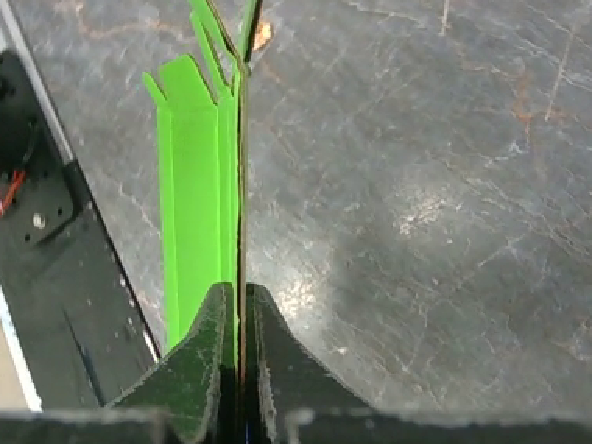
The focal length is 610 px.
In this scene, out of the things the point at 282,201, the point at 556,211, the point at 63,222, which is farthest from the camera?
the point at 63,222

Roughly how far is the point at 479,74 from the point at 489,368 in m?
0.182

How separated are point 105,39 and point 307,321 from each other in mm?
310

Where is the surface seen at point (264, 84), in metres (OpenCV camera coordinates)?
(-0.024, -0.102, 0.455)

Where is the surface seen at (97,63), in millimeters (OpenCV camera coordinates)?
(-175, -140, 523)

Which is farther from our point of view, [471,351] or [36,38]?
[36,38]

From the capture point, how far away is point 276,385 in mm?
85

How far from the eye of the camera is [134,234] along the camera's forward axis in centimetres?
47.4

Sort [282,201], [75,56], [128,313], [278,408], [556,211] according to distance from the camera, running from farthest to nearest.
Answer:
[75,56] → [128,313] → [282,201] → [556,211] → [278,408]

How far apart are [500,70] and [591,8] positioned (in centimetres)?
6.1

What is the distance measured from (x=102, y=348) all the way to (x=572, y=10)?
0.399m

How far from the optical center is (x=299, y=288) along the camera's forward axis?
0.414 meters

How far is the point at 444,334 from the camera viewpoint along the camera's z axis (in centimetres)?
37.4

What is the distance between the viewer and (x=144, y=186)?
0.479 meters

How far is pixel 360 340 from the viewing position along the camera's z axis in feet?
1.286

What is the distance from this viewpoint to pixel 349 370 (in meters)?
0.391

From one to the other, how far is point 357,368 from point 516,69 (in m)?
0.211

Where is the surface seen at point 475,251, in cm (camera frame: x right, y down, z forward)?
(10.8, 1.8, 37.6)

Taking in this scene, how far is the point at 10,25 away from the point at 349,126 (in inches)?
14.69

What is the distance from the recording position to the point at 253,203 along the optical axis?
44.0cm

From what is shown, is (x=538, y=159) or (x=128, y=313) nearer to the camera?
(x=538, y=159)

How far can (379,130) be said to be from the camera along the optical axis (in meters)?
0.414
